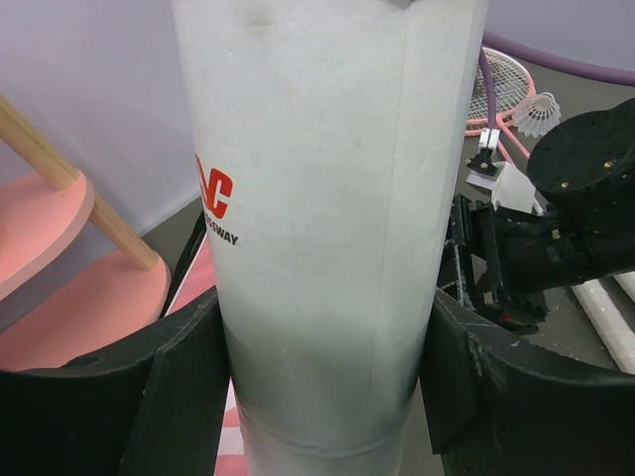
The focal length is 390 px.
Q: What's the distance to pixel (613, 248) from the camera position? Report lengths in metres. Use a full sentence.
A: Pixel (613, 248) sits 0.24 m from the camera.
Q: What's the distance to the tube @ (326, 178) from the camera position? Report lengths in metres. Use a full sentence.
A: The tube @ (326, 178) sits 0.07 m from the camera.
Q: What's the distance to pixel (220, 401) from the camera position? Report lengths in metres. Use a full sentence.
A: Pixel (220, 401) sits 0.12 m from the camera.
